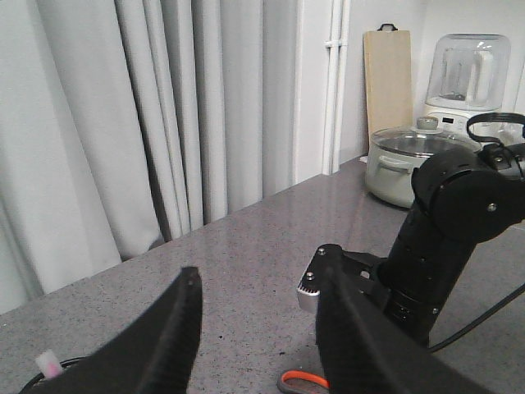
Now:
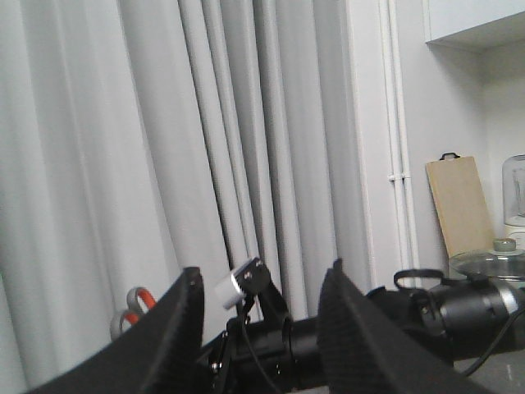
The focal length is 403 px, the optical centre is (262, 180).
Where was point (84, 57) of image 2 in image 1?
out of view
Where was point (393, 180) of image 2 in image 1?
[329, 47]
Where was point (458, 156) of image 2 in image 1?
[395, 28]
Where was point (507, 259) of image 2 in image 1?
[425, 137]
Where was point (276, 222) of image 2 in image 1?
[198, 80]
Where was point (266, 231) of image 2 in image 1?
[186, 90]
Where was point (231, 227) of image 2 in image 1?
[144, 80]
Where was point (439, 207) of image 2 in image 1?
[368, 81]
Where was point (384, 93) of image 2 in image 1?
out of view
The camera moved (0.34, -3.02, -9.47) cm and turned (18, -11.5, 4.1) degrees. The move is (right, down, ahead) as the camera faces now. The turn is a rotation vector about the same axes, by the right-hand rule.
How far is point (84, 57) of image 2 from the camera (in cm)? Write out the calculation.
In image 1: out of view, so can't triangulate
Depth ≈ 66.4 cm
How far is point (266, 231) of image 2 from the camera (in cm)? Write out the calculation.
In image 1: (186, 90)
Lens distortion: small
Corrected for the turn = (186, 90) rotated by (-18, 11.5, -4.1) degrees = (267, 222)
Parallax in y = 222 − 231 = -9 px, too small to triangulate
Depth ≈ 87.9 cm
